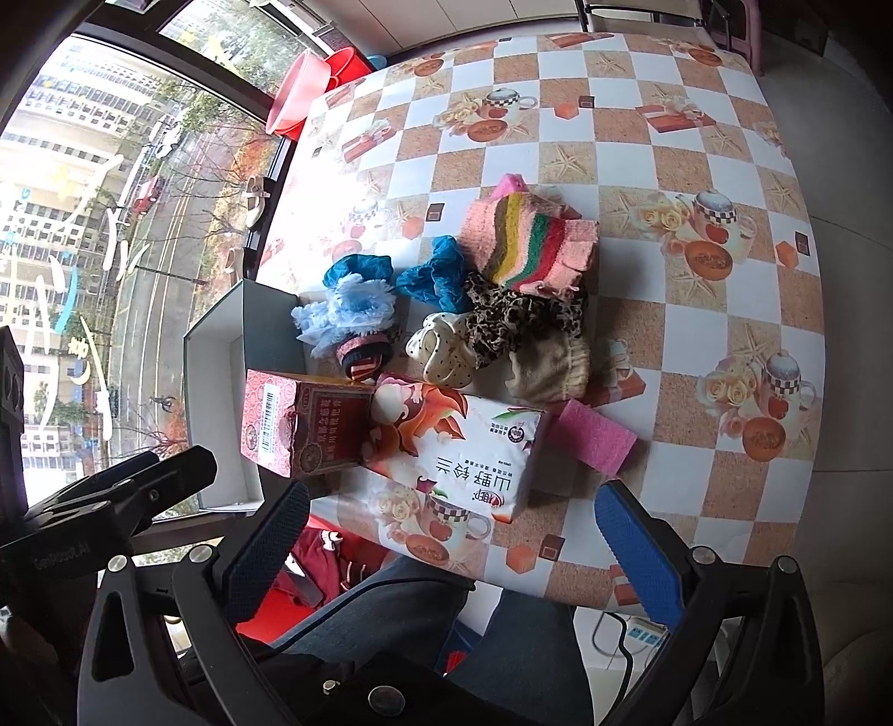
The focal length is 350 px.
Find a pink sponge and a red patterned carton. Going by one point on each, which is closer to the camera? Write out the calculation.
Pink sponge: pixel (594, 439), depth ≈ 26.9 cm
Red patterned carton: pixel (295, 424), depth ≈ 23.7 cm
Compare the depths: 23.7 < 26.9
Closer: red patterned carton
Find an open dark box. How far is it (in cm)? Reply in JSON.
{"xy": [222, 347], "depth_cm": 50.9}
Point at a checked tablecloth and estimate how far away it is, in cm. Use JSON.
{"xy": [670, 391], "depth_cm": 26.0}
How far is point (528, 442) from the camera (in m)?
0.25
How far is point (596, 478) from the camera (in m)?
0.28
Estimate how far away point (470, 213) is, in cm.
31.9
